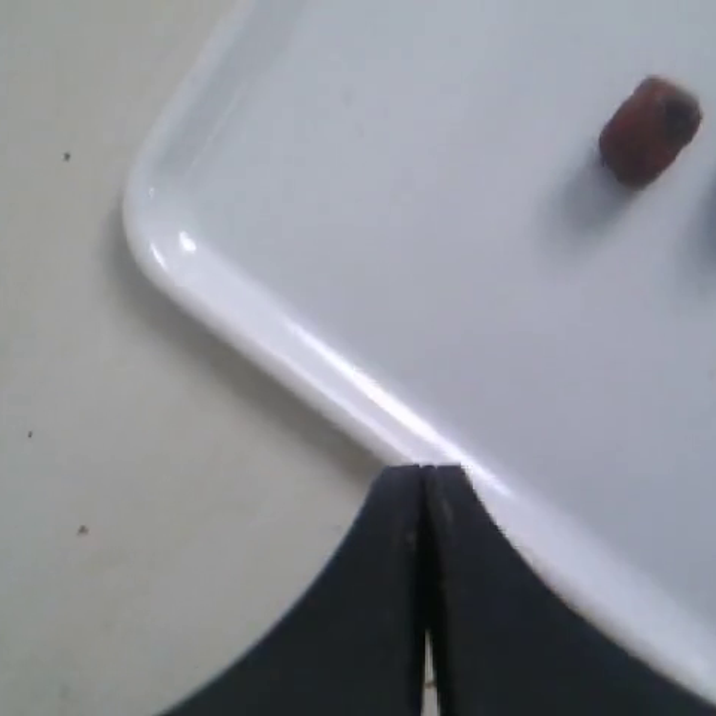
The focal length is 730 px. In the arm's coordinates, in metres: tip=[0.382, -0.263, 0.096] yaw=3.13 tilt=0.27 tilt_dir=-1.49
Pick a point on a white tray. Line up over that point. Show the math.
White tray: at (372, 194)
Going straight down, the gripper lands at: (425, 395)
Gap right in the picture ≈ -0.017 m
Gap up in the picture ≈ 0.062 m
Picture right, in the arm's axes = (cos(yaw), sin(yaw)) = (cos(3.13), sin(3.13)) = (-1.000, 0.012)
Picture up, in the arm's axes = (-sin(yaw), cos(yaw)) = (-0.012, -1.000)
Move = gap right · picture right + gap up · picture up = -0.017 · (-1.000, 0.012) + 0.062 · (-0.012, -1.000) = (0.016, -0.062) m
New position = tip + move = (0.382, -0.263) + (0.016, -0.062) = (0.398, -0.325) m
Length of the move = √(0.016² + (-0.062)²) = 0.064 m
Already lined up (within 0.02 m)? 0.064 ≥ 0.02, so no
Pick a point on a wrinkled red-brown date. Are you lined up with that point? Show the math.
Wrinkled red-brown date: at (657, 123)
Going straight down, the gripper lands at: (425, 395)
Gap right in the picture ≈ 0.062 m
Gap up in the picture ≈ 0.079 m
Picture right, in the arm's axes = (cos(yaw), sin(yaw)) = (cos(3.13), sin(3.13)) = (-1.000, 0.012)
Picture up, in the arm's axes = (-sin(yaw), cos(yaw)) = (-0.012, -1.000)
Move = gap right · picture right + gap up · picture up = 0.062 · (-1.000, 0.012) + 0.079 · (-0.012, -1.000) = (-0.063, -0.078) m
New position = tip + move = (0.382, -0.263) + (-0.063, -0.078) = (0.319, -0.341) m
Length of the move = √((-0.063)² + (-0.078)²) = 0.100 m
Lined up (within 0.02 m)? 0.100 ≥ 0.02, so no
